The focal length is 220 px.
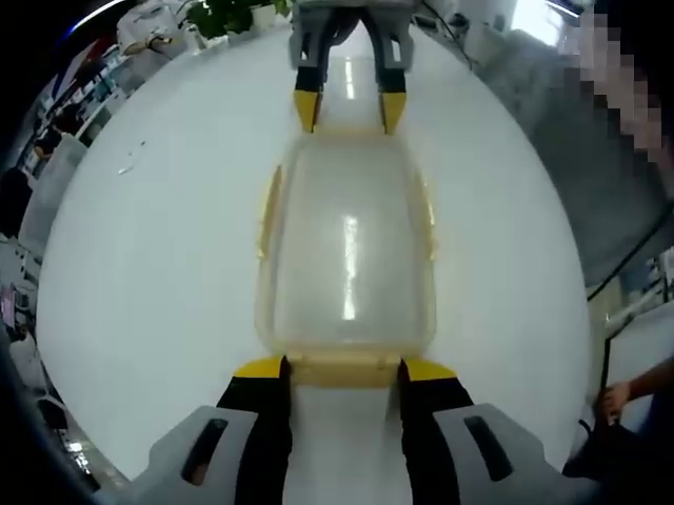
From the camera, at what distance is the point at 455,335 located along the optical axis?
0.129m

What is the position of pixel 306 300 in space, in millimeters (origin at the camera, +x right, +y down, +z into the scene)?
(-22, 30, 135)

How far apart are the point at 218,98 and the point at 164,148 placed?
11.7cm

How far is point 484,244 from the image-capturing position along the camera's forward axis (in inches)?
5.96

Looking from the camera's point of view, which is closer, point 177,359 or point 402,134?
point 177,359

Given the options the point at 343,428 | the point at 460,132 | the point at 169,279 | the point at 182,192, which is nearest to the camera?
the point at 343,428

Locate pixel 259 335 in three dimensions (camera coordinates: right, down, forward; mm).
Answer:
(-54, 54, 131)

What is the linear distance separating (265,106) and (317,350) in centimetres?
27.1

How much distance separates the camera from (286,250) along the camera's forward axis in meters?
0.147

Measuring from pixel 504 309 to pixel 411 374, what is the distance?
0.102m

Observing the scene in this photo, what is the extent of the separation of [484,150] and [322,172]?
0.584 ft

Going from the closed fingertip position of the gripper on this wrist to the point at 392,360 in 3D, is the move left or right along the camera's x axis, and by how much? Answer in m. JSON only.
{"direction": "right", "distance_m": 0.030}

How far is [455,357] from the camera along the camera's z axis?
0.405 ft

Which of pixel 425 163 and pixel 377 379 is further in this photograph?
pixel 425 163

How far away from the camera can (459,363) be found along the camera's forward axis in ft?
0.400

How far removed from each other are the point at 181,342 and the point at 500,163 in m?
0.343

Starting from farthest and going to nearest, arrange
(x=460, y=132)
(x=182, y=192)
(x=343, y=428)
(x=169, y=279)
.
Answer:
(x=460, y=132) > (x=182, y=192) > (x=169, y=279) > (x=343, y=428)

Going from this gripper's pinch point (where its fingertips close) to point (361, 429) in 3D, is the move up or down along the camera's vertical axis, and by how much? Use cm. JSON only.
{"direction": "down", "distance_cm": 6.3}

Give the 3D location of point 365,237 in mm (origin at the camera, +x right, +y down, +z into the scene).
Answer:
(15, -10, 149)

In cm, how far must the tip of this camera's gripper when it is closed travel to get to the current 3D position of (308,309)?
2.6

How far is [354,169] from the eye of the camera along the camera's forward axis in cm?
17.6

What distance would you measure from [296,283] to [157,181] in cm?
22.8

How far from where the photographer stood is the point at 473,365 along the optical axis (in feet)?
0.394

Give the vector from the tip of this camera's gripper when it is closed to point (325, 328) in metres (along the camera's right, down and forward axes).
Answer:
(-0.008, -0.005, 0.004)

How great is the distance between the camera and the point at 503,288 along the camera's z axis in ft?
0.453

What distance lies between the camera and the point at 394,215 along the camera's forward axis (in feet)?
0.510

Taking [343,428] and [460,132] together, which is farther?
[460,132]
